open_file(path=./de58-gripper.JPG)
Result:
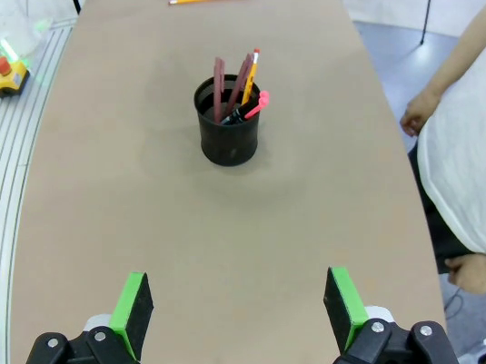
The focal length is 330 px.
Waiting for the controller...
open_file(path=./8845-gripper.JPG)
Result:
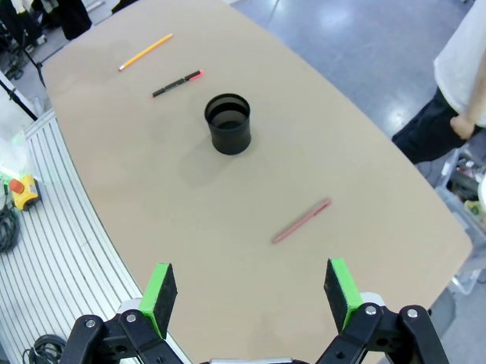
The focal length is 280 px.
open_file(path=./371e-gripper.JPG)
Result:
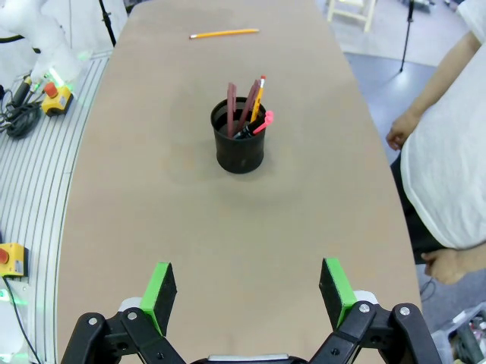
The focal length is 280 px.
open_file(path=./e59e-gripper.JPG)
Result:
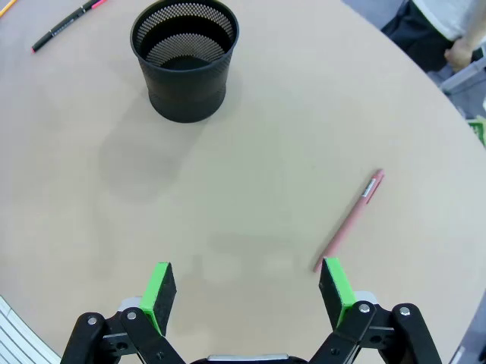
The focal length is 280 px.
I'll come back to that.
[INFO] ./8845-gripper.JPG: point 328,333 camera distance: 44.8cm
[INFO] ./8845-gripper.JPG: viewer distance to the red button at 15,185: 62.6cm
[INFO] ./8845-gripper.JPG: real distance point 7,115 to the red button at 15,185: 122.7cm
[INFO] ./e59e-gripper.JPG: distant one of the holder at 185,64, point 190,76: The holder at 185,64
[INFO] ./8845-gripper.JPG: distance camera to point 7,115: 136.0cm
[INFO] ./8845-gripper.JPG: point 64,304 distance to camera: 60.2cm
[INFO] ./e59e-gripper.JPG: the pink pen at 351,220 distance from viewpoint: 28.0cm
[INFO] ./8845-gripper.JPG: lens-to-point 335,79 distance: 181.3cm
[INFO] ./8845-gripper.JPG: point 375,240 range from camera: 50.4cm
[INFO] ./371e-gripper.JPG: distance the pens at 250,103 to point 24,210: 64.7cm
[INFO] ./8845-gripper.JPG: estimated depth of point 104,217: 54.5cm
